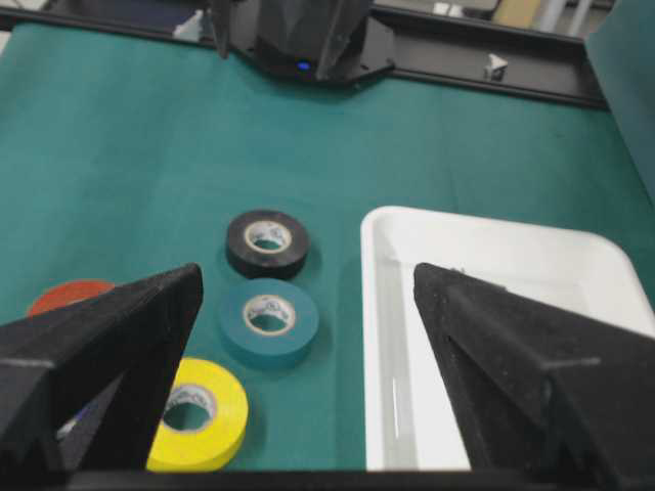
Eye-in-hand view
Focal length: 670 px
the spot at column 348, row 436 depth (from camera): 42.4 cm
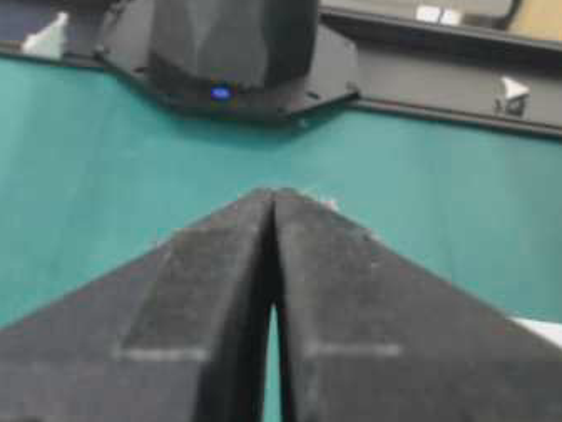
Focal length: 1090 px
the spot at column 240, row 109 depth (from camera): 75.6 cm
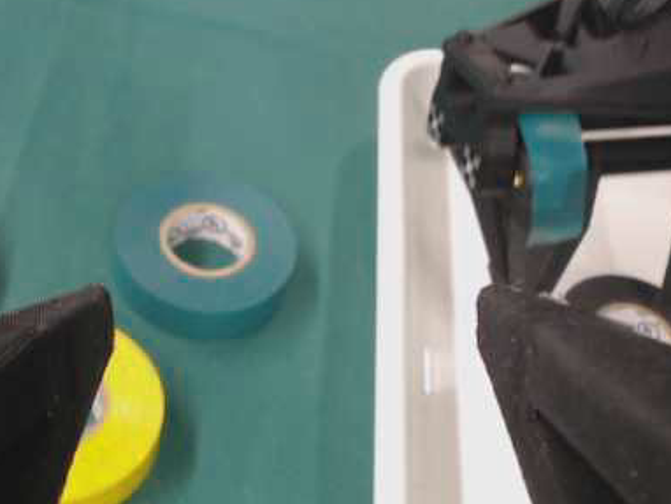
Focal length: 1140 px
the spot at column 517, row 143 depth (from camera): 33.7 cm
